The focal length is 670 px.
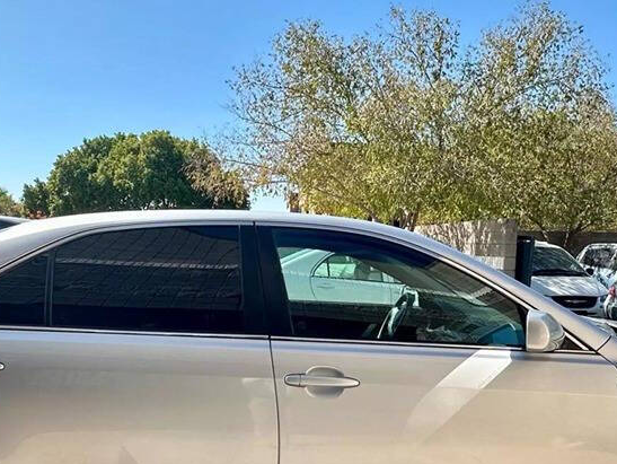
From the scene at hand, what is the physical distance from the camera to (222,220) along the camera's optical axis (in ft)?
9.03

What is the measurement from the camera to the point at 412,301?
2789mm

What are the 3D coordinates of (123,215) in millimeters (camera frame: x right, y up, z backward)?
(-756, 58, -2766)

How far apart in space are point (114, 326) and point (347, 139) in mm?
14745

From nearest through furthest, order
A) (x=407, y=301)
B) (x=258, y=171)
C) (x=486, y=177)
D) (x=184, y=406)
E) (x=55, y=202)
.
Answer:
(x=184, y=406) < (x=407, y=301) < (x=486, y=177) < (x=258, y=171) < (x=55, y=202)

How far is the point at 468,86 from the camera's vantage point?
14872 mm

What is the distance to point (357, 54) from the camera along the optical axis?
16075mm

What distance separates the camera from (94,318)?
2.48m

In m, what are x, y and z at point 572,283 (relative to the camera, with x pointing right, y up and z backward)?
(4.52, -0.92, -11.33)

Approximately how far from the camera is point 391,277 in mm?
2843

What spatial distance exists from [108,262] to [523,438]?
5.67 feet

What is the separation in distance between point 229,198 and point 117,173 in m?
36.0

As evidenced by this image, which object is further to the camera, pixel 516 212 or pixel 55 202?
pixel 55 202

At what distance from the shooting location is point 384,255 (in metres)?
2.78

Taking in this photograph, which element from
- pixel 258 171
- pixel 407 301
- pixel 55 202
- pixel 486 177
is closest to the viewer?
pixel 407 301

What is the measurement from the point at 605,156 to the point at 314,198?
809cm

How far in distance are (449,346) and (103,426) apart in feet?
4.36

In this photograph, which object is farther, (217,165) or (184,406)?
(217,165)

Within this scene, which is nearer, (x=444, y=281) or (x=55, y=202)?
(x=444, y=281)

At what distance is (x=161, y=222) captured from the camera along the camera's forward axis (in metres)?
2.73

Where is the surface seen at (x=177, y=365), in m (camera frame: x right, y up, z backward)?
(-0.47, -0.49, -2.38)

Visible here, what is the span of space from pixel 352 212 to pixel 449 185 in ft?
11.6

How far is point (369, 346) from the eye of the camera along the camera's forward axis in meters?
2.50
